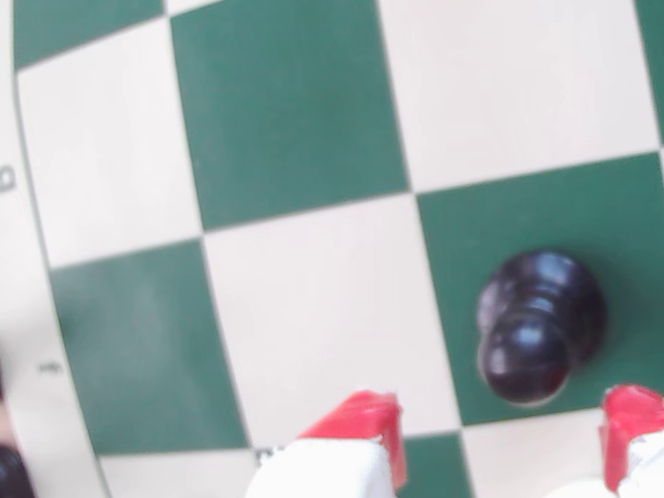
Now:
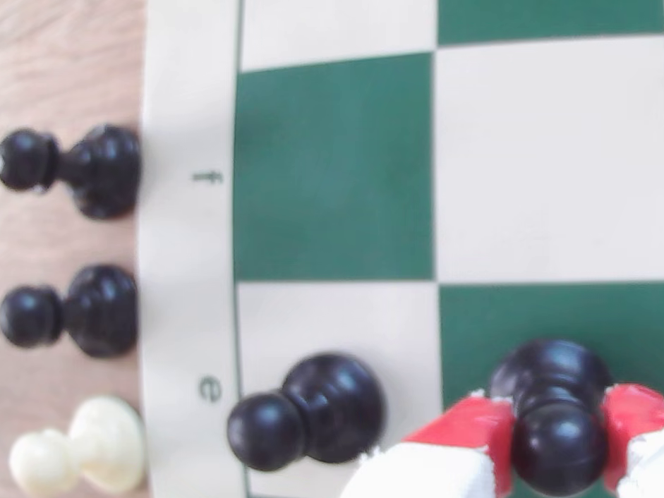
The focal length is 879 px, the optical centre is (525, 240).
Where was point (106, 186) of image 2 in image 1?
out of view
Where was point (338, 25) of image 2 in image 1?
[117, 217]
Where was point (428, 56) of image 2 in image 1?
[198, 242]
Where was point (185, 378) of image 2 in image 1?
out of view
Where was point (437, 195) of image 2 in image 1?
[235, 373]
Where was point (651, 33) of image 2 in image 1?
[395, 192]
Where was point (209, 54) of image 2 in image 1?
[22, 254]
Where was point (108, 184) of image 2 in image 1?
out of view
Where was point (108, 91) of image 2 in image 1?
out of view
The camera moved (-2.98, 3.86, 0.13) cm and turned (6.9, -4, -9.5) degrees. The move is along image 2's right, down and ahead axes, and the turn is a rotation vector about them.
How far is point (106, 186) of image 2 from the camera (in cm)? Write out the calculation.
Match in image 1: out of view, so can't triangulate
Depth ~ 14.3 cm
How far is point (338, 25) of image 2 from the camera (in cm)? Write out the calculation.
Match in image 1: (117, 217)
Lens distortion: too large to triangulate
Depth ~ 14.2 cm
